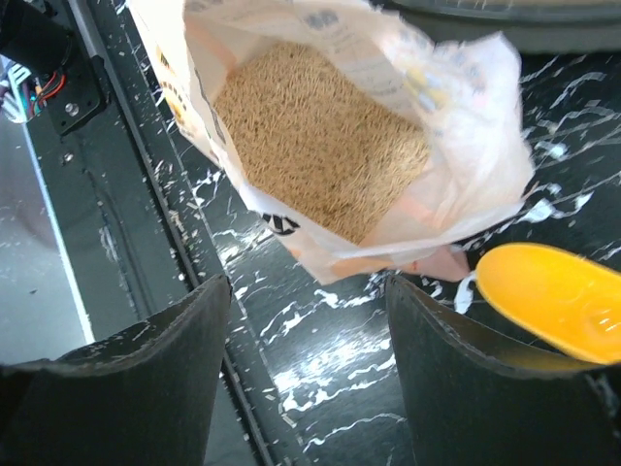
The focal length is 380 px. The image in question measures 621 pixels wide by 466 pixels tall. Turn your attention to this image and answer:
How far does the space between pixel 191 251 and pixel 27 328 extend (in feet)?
0.689

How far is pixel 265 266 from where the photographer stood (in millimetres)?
346

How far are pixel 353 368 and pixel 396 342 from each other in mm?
191

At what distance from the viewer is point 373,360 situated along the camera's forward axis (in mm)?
308

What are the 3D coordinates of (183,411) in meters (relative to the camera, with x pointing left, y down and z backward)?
(0.033, 0.044, -0.096)

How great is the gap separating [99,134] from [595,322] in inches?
18.99

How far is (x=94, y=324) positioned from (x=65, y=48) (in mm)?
316

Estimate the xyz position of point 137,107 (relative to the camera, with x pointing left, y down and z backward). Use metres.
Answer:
(0.197, -0.144, -0.419)

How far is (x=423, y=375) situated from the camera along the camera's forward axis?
0.336 ft

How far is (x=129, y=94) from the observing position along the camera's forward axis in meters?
0.424

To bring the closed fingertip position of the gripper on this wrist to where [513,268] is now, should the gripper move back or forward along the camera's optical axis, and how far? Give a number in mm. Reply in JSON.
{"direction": "forward", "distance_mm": 92}

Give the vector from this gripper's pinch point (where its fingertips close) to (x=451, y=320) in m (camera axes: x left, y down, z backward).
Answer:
(-0.037, 0.002, 0.051)

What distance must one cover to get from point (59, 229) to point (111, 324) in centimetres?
12.9

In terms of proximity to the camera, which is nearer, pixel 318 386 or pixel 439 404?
pixel 439 404

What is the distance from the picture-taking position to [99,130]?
1.381 ft

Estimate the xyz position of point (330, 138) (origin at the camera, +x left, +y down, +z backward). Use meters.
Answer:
(-0.012, -0.074, -0.284)

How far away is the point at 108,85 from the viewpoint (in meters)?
0.425

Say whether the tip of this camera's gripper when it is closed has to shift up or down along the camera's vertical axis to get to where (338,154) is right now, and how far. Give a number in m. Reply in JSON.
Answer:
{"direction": "up", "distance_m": 0.082}

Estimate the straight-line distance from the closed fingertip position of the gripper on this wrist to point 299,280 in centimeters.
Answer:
18.7

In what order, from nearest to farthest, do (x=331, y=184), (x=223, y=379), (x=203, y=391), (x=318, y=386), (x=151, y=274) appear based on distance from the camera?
1. (x=203, y=391)
2. (x=331, y=184)
3. (x=318, y=386)
4. (x=223, y=379)
5. (x=151, y=274)

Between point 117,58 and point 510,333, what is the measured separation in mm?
493

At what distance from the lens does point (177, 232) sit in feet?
1.284

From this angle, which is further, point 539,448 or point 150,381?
point 150,381

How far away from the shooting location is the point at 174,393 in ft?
0.293

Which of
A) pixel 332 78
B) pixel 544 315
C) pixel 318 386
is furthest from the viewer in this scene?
pixel 318 386

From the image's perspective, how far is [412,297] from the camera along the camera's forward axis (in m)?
0.117
